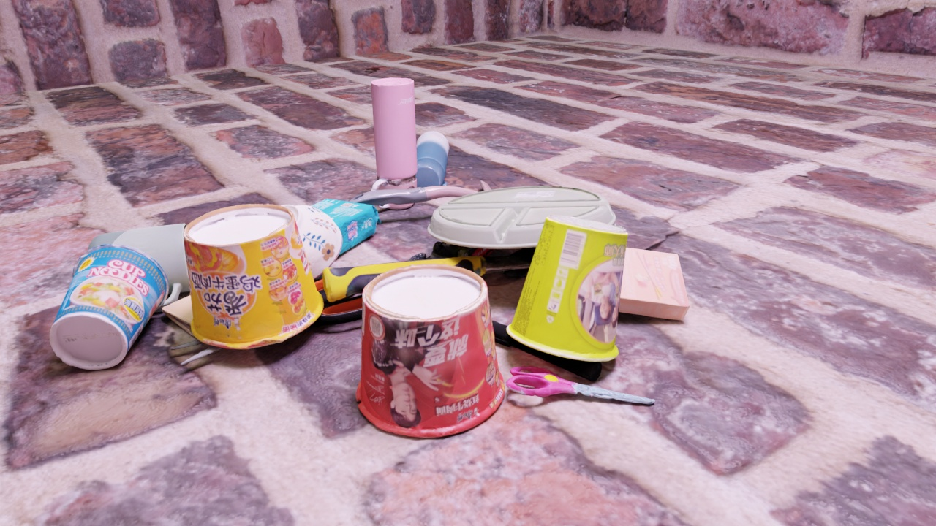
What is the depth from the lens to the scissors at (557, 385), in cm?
61.0
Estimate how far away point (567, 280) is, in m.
0.598
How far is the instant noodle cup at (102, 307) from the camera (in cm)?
69.4
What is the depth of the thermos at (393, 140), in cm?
104.2
